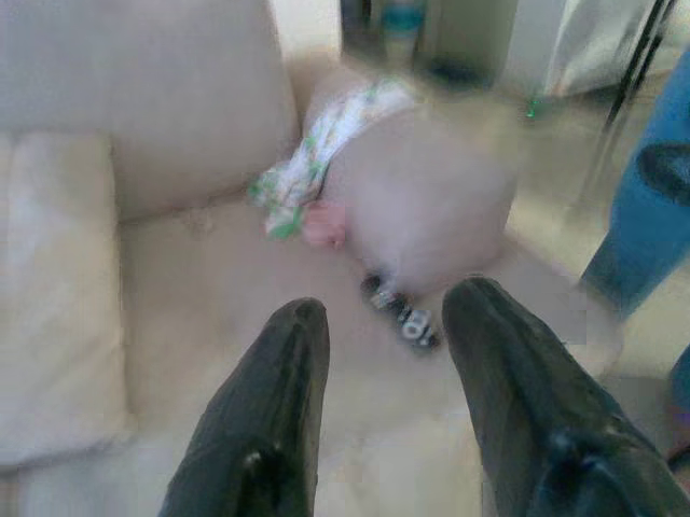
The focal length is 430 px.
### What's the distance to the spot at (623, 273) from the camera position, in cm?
That's 90 centimetres.

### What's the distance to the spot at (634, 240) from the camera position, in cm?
That's 85 centimetres.

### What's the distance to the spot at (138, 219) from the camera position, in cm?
That's 89 centimetres.

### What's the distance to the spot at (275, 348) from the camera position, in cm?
That's 7 centimetres.

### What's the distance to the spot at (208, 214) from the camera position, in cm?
That's 88 centimetres.

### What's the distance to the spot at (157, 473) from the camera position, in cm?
That's 51 centimetres.

